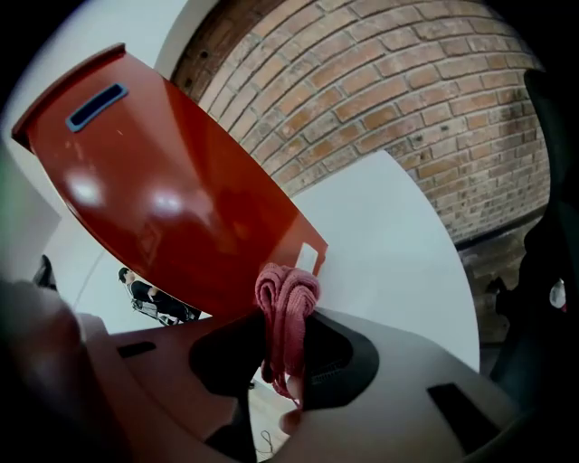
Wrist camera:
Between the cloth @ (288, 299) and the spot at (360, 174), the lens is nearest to the cloth @ (288, 299).
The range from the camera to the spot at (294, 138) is 15.9 in.
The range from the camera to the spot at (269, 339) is 3.4 in.
